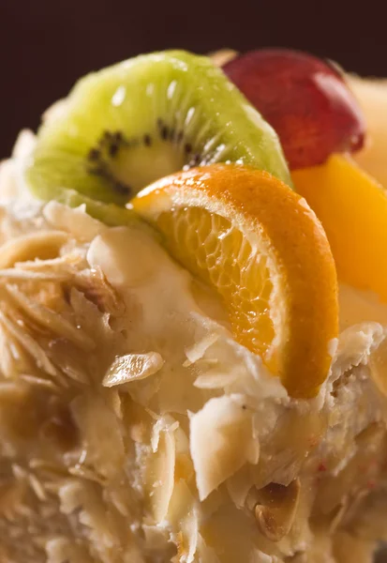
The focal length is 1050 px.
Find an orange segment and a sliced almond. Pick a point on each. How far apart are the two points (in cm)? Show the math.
Orange segment: at (254, 262), depth ~ 15.8 cm
Sliced almond: at (276, 509), depth ~ 16.5 cm
Offset in the image plane ~ 3.9 cm
Depth offset = 16.5 - 15.8 = 0.7 cm
Distance = sqrt(offset in the image plane**2 + depth offset**2) = sqrt(3.9**2 + 0.7**2) = 4.0 cm
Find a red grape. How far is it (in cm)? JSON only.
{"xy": [300, 103], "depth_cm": 19.5}
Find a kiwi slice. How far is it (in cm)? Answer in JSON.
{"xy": [148, 129], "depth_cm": 19.2}
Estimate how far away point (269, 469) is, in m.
0.162
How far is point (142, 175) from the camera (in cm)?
19.5
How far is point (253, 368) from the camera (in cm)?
15.7
